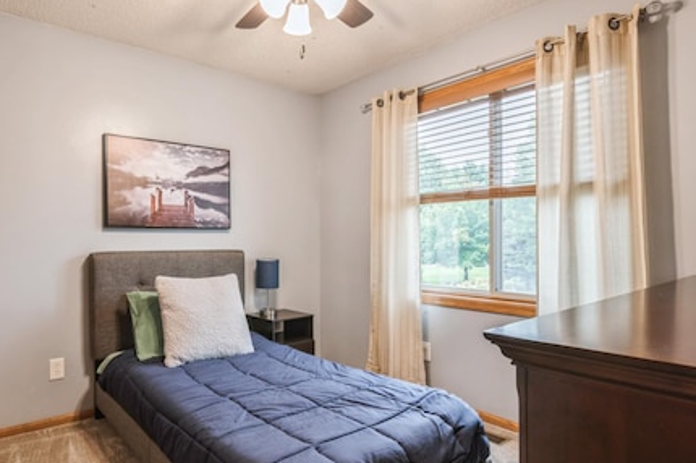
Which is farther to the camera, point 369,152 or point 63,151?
point 369,152

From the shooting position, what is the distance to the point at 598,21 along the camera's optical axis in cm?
239

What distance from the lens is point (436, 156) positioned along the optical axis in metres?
3.20

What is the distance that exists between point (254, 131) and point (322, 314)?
1.69 metres

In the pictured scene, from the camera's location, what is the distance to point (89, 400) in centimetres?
252

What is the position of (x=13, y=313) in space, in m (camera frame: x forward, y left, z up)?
(2.26, 1.94, -0.47)

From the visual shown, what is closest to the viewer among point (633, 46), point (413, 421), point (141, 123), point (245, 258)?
point (413, 421)

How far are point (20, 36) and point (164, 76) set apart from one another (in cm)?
87

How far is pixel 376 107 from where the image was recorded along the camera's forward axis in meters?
3.38

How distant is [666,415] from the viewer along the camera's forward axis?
0.62 meters

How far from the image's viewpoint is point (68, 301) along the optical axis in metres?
2.47

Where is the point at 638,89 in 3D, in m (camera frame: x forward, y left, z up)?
(2.30, -1.31, 0.65)

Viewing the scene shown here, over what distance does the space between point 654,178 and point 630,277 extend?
0.48 m

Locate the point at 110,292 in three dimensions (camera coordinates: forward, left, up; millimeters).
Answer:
(2530, 1488, -380)

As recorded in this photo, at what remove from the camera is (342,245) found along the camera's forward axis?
3763mm

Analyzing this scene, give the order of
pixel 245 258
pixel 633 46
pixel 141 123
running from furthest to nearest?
pixel 245 258 > pixel 141 123 > pixel 633 46

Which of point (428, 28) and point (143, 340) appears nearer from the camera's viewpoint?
point (143, 340)

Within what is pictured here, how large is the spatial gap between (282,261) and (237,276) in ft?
1.82

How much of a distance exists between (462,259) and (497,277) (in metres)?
0.26

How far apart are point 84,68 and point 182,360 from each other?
1913 millimetres

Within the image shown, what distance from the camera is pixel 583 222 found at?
2424 mm

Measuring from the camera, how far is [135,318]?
243cm

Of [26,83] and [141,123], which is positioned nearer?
[26,83]
